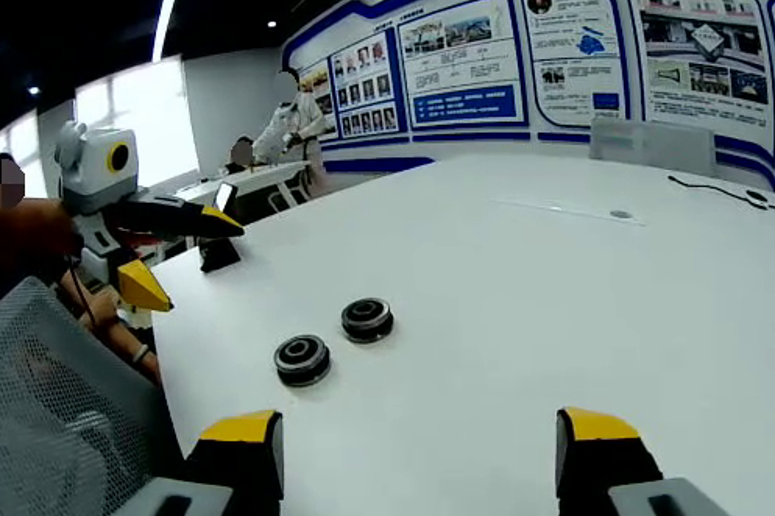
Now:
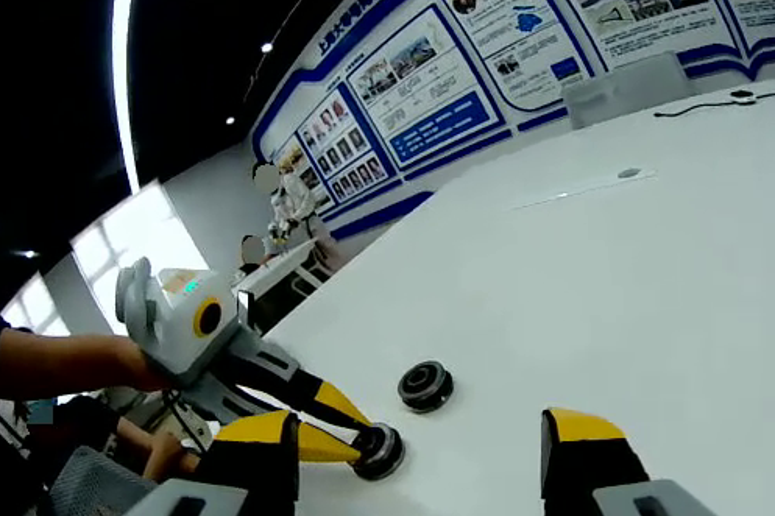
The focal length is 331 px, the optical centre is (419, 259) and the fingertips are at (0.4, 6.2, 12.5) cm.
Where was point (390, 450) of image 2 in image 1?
[317, 363]
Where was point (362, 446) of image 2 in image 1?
[292, 351]
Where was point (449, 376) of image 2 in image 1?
[392, 318]
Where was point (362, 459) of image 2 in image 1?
[288, 363]
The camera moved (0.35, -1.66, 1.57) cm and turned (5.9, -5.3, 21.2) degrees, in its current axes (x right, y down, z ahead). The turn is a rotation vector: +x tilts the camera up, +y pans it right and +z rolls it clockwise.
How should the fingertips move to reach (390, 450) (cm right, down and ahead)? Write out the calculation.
In image 1: (317, 363)
Lens distortion: too large to triangulate
Depth ≈ 19.5 cm
Right of the camera ≈ -2.0 cm
Down from the camera ≈ 12.8 cm
From the fingertips = (right, down, depth) - fingertips = (-2.0, 12.8, 19.5) - (0.4, 6.2, 12.5) = (-2.4, 6.6, 7.0) cm
Would the fingertips close on that exact spot? no
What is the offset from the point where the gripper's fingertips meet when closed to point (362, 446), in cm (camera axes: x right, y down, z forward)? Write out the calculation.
In image 1: (292, 351)
Lens distortion: too large to triangulate
Depth ≈ 20.4 cm
Right of the camera ≈ -4.0 cm
Down from the camera ≈ 13.2 cm
From the fingertips = (right, down, depth) - fingertips = (-4.0, 13.2, 20.4) - (0.4, 6.2, 12.5) = (-4.4, 7.0, 7.9) cm
Would the fingertips close on that exact spot? no
